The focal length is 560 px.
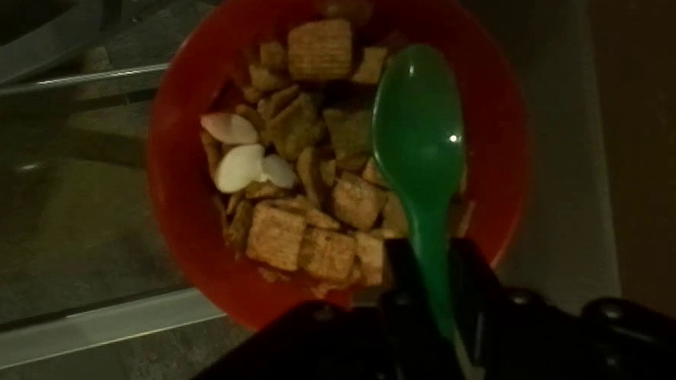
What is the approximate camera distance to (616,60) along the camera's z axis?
0.952ft

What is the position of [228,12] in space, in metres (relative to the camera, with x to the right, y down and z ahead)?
(-0.032, -0.052, 0.166)

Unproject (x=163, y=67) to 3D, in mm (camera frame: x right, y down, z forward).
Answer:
(-288, -201, 921)

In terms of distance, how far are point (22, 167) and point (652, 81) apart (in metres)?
0.916

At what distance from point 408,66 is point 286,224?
63mm

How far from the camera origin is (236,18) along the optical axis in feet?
0.548

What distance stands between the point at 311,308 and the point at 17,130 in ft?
3.084

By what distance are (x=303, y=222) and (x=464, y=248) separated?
0.174ft

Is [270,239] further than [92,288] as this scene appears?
No

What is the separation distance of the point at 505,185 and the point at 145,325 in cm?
15.1

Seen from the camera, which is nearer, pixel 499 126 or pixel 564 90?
pixel 499 126

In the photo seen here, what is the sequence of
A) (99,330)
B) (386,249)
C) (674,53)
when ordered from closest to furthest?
1. (386,249)
2. (99,330)
3. (674,53)

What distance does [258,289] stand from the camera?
183 mm

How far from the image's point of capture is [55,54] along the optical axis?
0.628 meters

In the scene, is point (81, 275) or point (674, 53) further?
point (81, 275)

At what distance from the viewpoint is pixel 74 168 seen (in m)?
0.919

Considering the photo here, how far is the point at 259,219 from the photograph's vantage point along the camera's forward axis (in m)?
0.183

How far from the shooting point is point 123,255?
0.948m

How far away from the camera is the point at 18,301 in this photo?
3.007ft

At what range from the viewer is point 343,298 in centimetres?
18.3

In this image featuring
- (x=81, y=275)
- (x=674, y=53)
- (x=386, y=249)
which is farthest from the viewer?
(x=81, y=275)

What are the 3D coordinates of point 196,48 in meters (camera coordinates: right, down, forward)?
(-0.043, -0.043, 0.170)

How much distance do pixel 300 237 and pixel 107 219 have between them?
2.771ft
